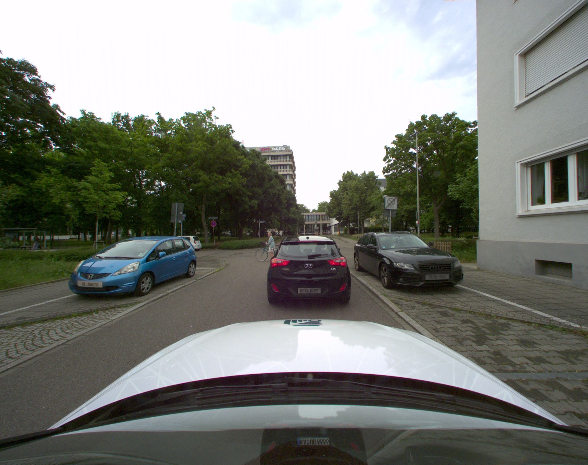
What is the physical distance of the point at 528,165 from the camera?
6355 millimetres

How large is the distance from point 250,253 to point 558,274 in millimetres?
16305

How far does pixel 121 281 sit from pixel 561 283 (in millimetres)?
10581

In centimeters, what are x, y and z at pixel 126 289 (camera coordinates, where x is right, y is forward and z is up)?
(-411, 577, -138)

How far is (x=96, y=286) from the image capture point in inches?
216

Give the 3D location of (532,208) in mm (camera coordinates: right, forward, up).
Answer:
(6695, 6329, 675)

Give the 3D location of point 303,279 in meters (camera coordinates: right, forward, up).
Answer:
(0.18, 4.42, -0.88)

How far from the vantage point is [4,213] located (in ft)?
25.2

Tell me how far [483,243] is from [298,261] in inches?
283

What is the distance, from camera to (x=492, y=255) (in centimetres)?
740

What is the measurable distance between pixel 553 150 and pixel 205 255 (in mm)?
18107

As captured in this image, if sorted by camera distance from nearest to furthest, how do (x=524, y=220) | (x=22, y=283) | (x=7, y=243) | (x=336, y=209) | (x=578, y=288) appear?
(x=578, y=288), (x=524, y=220), (x=22, y=283), (x=7, y=243), (x=336, y=209)

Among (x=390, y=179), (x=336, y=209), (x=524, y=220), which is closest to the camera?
(x=524, y=220)

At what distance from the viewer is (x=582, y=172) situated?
547cm

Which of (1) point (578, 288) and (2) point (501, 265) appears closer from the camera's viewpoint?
(1) point (578, 288)

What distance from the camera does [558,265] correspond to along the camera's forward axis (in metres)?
5.65

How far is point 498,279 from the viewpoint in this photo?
245 inches

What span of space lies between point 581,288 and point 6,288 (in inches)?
567

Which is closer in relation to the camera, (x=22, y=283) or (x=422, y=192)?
(x=22, y=283)

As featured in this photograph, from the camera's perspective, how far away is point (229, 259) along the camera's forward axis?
14684mm

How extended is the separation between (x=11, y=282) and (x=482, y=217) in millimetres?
14779

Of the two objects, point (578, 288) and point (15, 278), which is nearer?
point (578, 288)

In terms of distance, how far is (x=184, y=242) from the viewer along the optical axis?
8.50 meters
